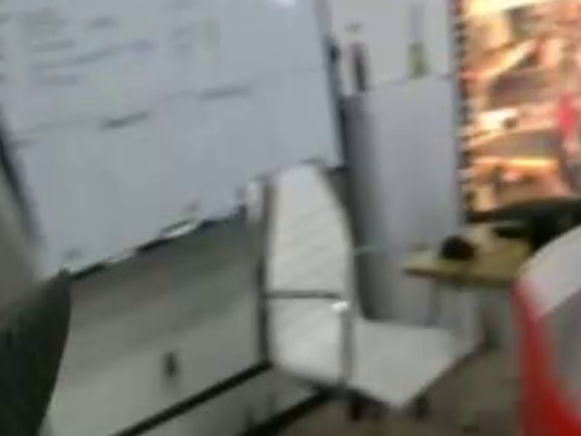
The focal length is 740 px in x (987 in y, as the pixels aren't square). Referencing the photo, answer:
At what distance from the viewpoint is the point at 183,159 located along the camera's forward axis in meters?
3.11

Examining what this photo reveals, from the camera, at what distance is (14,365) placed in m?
0.10

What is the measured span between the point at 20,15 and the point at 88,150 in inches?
16.84

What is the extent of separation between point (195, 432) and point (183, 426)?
68 millimetres

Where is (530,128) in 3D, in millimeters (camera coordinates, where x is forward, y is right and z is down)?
(1518, 490, -134)

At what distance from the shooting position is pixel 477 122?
1571mm

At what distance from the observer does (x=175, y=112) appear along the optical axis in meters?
3.10

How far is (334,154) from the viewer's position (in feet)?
11.97

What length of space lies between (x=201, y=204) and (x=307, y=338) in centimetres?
88.9

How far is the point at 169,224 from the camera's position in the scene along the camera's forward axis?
3061 mm

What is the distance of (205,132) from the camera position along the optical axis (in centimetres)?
319.2

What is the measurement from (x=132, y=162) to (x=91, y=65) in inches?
12.42

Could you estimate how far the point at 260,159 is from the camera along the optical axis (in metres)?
3.37

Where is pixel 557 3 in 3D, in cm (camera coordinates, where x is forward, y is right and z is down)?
(151.3, 53.8, -32.1)

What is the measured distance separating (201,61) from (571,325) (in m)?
2.83

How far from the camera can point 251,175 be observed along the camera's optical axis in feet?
10.93

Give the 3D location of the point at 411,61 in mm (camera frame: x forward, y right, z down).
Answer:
(3989, 643, -620)
